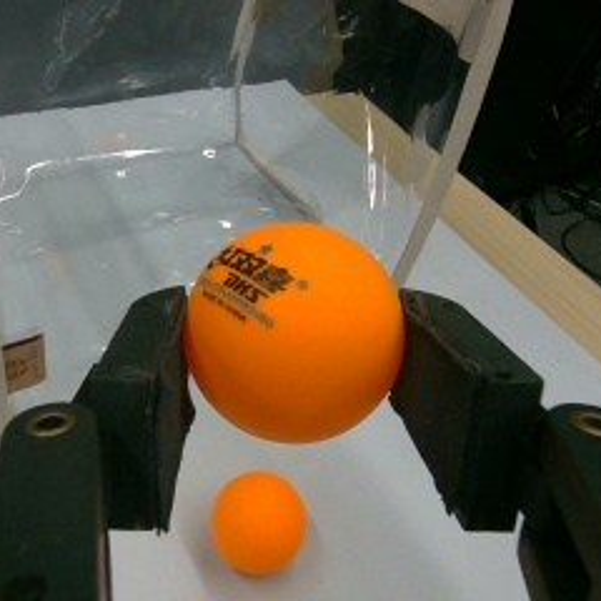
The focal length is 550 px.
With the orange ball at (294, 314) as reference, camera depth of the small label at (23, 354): farther.
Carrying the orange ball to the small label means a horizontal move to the left in the frame.
